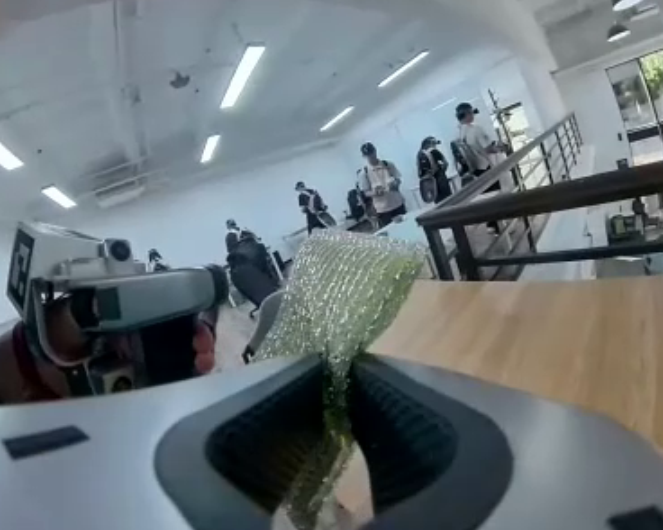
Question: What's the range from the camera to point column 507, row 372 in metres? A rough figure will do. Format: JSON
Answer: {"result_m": 0.47}

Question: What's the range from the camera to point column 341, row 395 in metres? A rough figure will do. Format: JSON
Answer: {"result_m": 0.11}

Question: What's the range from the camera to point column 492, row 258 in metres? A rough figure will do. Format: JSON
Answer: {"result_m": 0.89}

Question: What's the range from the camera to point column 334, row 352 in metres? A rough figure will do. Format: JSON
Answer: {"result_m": 0.11}

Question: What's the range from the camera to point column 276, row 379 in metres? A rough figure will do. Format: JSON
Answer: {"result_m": 0.09}

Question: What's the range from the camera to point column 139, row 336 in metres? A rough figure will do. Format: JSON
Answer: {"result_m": 0.15}

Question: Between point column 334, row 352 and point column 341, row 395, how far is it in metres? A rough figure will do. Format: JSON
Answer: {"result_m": 0.02}

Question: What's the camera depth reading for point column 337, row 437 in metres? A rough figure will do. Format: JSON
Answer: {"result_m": 0.11}

